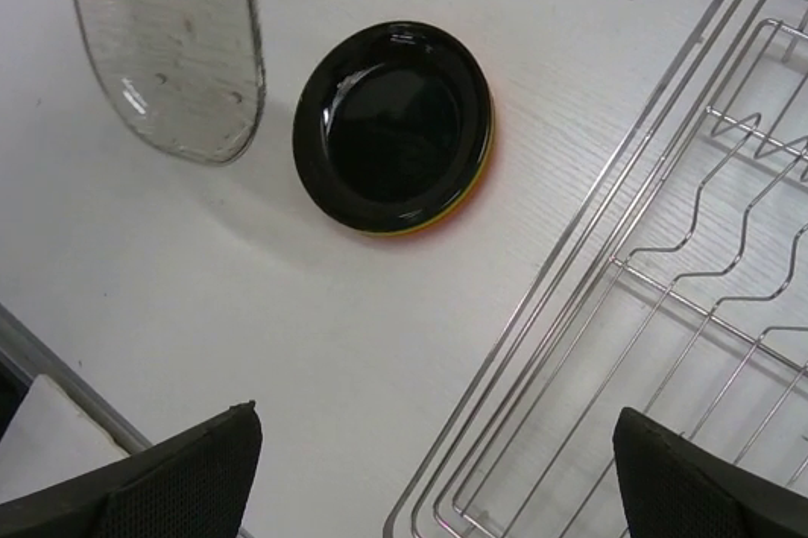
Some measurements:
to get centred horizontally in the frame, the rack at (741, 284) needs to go left.
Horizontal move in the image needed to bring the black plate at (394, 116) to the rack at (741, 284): right.
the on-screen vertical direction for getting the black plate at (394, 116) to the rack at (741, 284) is down
